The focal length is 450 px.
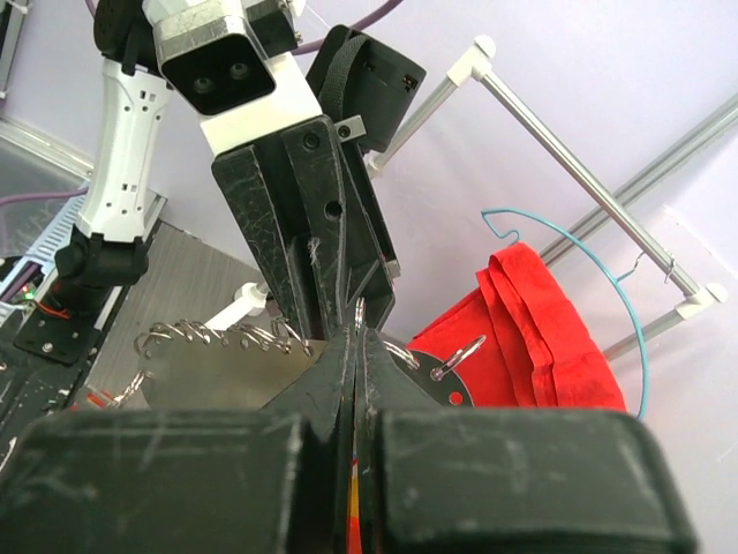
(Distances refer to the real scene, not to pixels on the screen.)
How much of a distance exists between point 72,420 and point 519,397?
2.550 feet

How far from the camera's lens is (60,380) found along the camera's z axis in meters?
0.540

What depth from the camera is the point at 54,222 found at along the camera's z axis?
675 mm

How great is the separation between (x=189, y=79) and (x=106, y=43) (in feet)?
1.157

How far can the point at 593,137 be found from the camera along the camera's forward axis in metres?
0.821

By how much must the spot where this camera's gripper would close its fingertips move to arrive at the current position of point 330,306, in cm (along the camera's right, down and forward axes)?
(-1.1, -0.8, 4.3)

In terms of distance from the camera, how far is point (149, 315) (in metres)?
0.681

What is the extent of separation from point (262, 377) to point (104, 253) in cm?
44.2

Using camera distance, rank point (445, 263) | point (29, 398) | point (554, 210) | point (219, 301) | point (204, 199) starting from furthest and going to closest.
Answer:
point (445, 263) > point (554, 210) > point (204, 199) > point (219, 301) > point (29, 398)

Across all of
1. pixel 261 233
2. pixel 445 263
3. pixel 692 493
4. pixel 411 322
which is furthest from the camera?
pixel 411 322

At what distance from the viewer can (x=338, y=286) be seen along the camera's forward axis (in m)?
0.194

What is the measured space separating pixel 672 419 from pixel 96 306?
2.766 feet

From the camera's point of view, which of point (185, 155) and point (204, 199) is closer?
point (185, 155)

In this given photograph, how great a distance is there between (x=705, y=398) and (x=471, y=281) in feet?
1.605

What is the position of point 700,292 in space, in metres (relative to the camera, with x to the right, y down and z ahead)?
(0.476, 0.015, 0.631)

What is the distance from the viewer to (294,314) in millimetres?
195

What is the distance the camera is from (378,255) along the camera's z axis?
23.0cm

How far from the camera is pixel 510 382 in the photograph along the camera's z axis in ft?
2.484

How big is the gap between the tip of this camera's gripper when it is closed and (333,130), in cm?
10.5

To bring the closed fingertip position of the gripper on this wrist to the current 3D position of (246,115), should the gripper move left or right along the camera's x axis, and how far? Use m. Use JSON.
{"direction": "left", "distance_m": 0.053}

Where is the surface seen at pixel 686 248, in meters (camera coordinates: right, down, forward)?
(0.557, -0.057, 0.771)

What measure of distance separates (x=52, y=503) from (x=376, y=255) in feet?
0.670

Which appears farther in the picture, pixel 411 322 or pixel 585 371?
pixel 411 322

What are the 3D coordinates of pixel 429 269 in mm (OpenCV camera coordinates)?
(148, -28, 1006)

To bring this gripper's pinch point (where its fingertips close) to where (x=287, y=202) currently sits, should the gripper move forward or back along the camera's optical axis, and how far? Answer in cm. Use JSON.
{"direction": "forward", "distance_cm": 6.7}

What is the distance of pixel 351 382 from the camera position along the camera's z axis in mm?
96
